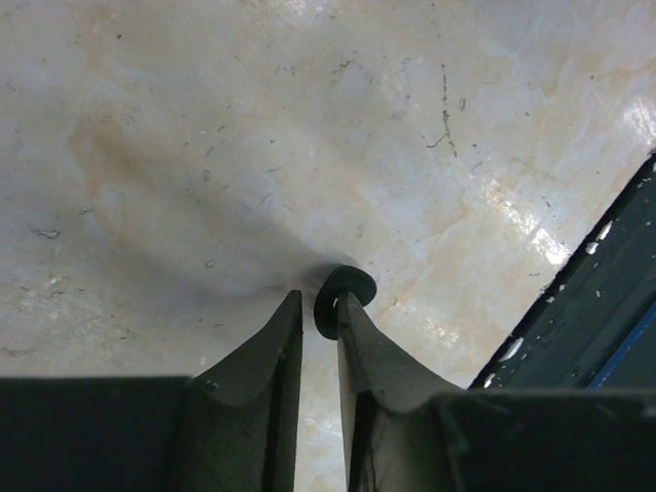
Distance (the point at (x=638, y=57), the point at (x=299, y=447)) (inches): 8.2
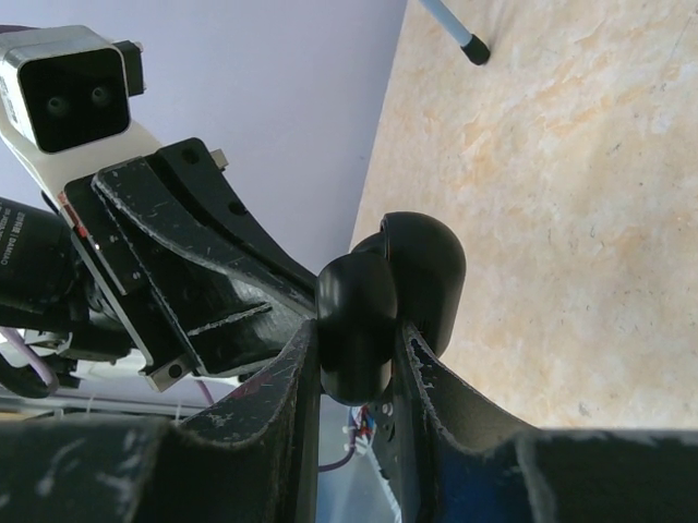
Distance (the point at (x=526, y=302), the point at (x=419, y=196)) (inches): 9.7
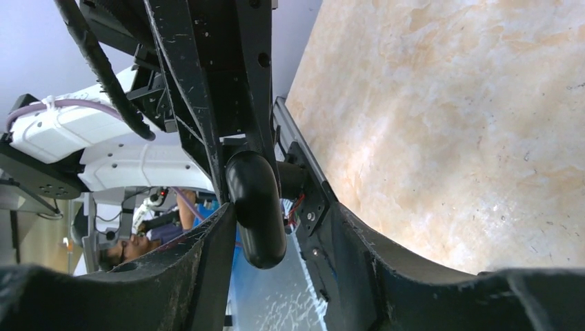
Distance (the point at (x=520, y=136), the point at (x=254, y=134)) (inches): 7.5
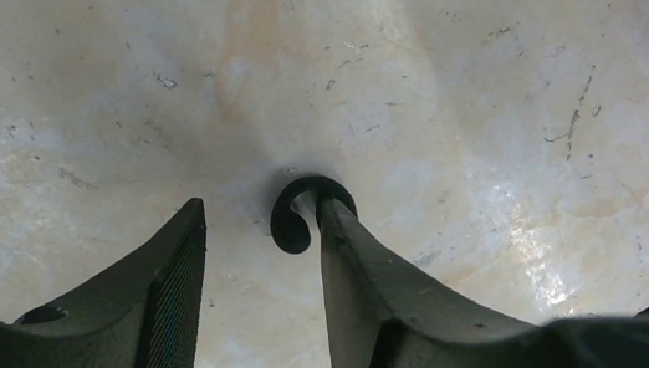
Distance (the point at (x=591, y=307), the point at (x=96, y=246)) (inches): 7.3
